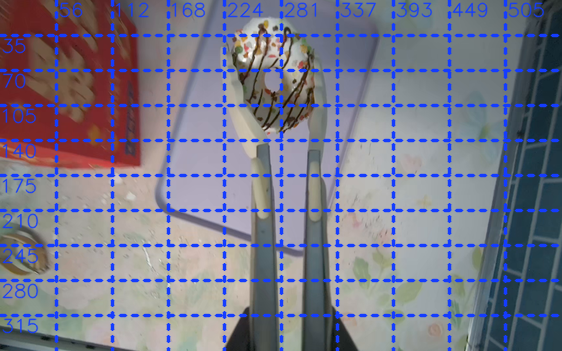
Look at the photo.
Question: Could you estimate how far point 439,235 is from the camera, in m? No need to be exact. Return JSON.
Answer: {"value_m": 0.37}

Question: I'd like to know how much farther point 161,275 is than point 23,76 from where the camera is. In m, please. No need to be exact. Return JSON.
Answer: {"value_m": 0.16}

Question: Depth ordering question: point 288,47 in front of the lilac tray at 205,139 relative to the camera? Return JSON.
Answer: {"value": true}

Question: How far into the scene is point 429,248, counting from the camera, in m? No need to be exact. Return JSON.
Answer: {"value_m": 0.36}

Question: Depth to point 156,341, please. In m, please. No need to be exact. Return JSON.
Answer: {"value_m": 0.35}

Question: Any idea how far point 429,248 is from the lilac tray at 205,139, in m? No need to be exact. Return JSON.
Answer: {"value_m": 0.41}

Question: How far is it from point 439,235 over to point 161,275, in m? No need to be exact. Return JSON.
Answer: {"value_m": 0.47}

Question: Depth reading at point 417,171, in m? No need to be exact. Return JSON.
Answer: {"value_m": 0.37}

